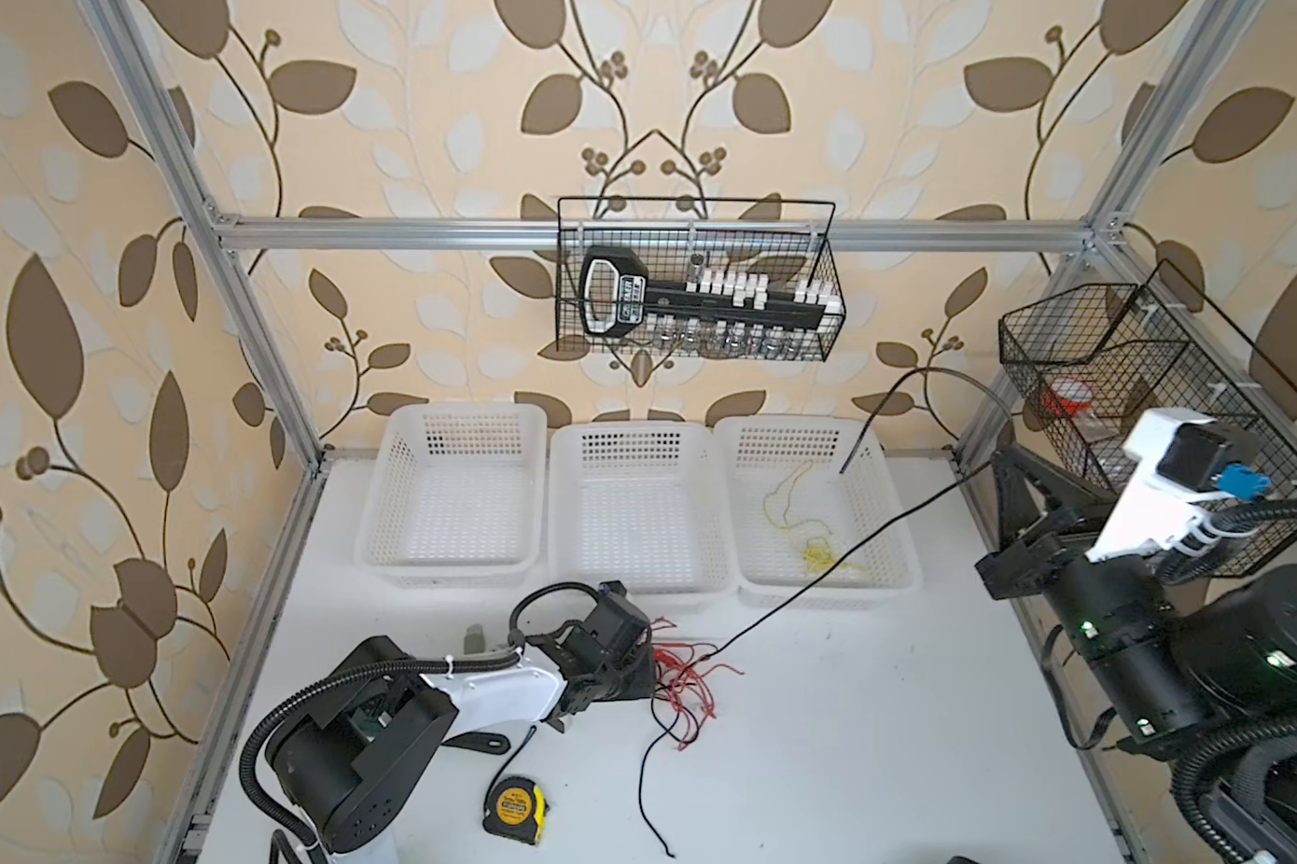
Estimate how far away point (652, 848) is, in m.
0.81
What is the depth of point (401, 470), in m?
1.13
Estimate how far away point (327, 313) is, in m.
1.05
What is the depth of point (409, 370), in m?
1.12
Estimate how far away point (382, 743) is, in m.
0.48
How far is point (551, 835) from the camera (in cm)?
82.1
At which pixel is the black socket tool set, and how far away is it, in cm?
(618, 296), 85.6 cm
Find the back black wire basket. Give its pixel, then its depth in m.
(637, 278), 0.834 m
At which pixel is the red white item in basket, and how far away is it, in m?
(1070, 397), 0.814 m
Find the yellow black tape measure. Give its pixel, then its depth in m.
(516, 809), 0.813 m
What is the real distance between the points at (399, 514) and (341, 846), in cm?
69.3
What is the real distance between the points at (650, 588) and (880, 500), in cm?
37.6
